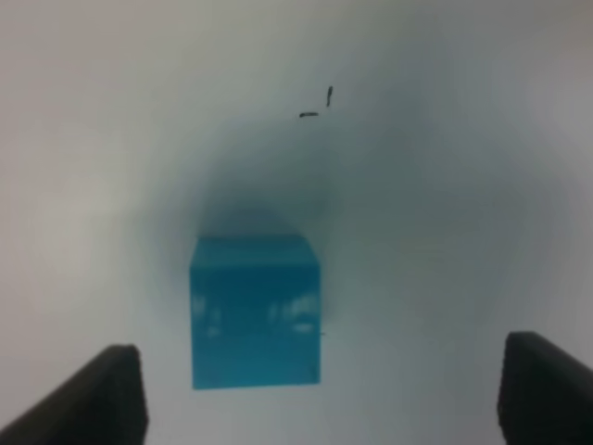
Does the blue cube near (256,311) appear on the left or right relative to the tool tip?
Left.
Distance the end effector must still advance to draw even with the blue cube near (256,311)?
4.9 cm.
